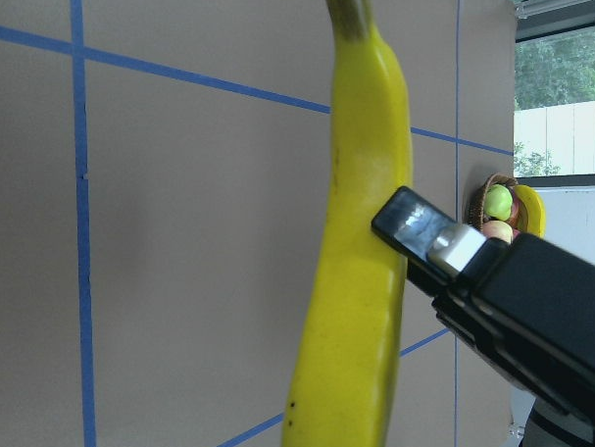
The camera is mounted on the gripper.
Along the viewing direction, how far away is the surface at 189,53?
(A) 459 millimeters (B) 734 millimeters
Answer: (A) 459 millimeters
Along the viewing direction, how far away is the surface at 138,381?
(A) 423 millimeters (B) 216 millimeters (C) 110 millimeters
Answer: (A) 423 millimeters
Along the viewing direction, how far away is the surface at 175,54?
(A) 446 millimeters (B) 849 millimeters
Answer: (A) 446 millimeters
Along the viewing direction, how far away is the surface at 276,38?
(A) 867 millimeters (B) 551 millimeters
Answer: (B) 551 millimeters
